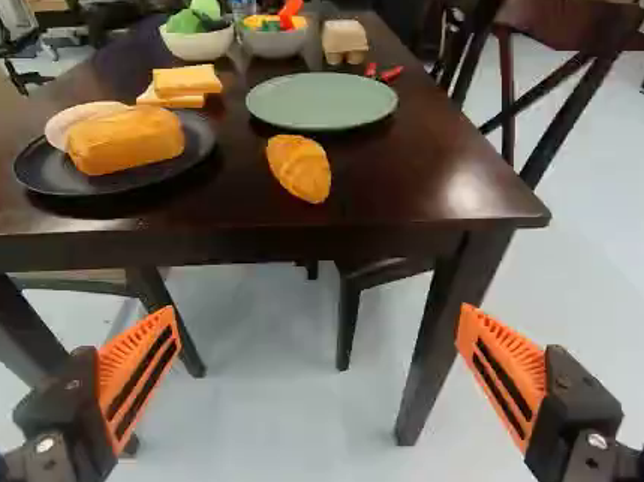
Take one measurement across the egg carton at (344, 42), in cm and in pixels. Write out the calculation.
Physical span ≈ 9.9 cm
Edges: (322, 42), (367, 42)
Span in the image = 367 - 322 = 45 px
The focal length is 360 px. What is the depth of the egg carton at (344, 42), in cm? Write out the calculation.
Distance = focal length × physical span / span in the image = 360 × 9.9 / 45 = 79.2 cm
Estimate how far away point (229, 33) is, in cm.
81.2
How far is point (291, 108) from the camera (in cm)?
61.3
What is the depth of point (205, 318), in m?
1.167
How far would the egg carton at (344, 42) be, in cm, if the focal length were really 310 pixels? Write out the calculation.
Distance = focal length × physical span / span in the image = 310 × 9.9 / 45 = 68.2 cm
